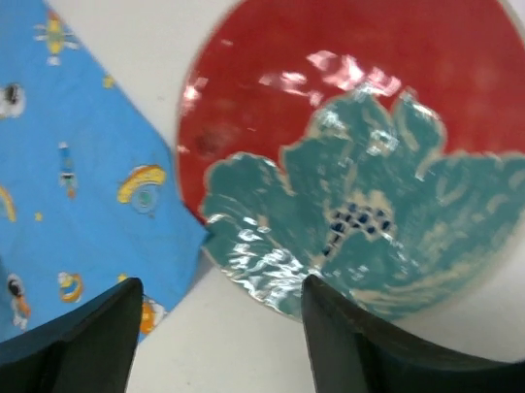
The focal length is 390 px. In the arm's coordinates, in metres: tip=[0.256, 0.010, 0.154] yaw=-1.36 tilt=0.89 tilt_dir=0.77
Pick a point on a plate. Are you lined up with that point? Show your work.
Plate: at (361, 138)
Going straight down, the gripper lands at: (328, 240)
Gap right in the image ≈ 0.020 m
Gap up in the image ≈ 0.063 m
Image right, in the arm's axes = (cos(yaw), sin(yaw)) = (cos(-1.36), sin(-1.36)) = (0.209, -0.978)
Image up, in the arm's axes = (-sin(yaw), cos(yaw)) = (0.978, 0.209)
Move = gap right * image right + gap up * image up = 0.020 * (0.209, -0.978) + 0.063 * (0.978, 0.209) = (0.066, -0.006) m
Goal = tip + move = (0.256, 0.010) + (0.066, -0.006) = (0.322, 0.004) m
Length of the move = sqrt(0.066^2 + (-0.006)^2) = 0.066 m
Lined up (within 0.02 m)? 0.066 >= 0.02, so no
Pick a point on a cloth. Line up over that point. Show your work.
Cloth: at (61, 186)
Going straight down, the gripper lands at: (328, 240)
Gap right in the image ≈ -0.282 m
Gap up in the image ≈ 0.033 m
Image right, in the arm's axes = (cos(yaw), sin(yaw)) = (cos(-1.36), sin(-1.36)) = (0.209, -0.978)
Image up, in the arm's axes = (-sin(yaw), cos(yaw)) = (0.978, 0.209)
Move = gap right * image right + gap up * image up = -0.282 * (0.209, -0.978) + 0.033 * (0.978, 0.209) = (-0.027, 0.283) m
Goal = tip + move = (0.256, 0.010) + (-0.027, 0.283) = (0.229, 0.293) m
Length of the move = sqrt((-0.027)^2 + 0.283^2) = 0.284 m
Lined up before moving (within 0.02 m)? 0.284 >= 0.02, so no
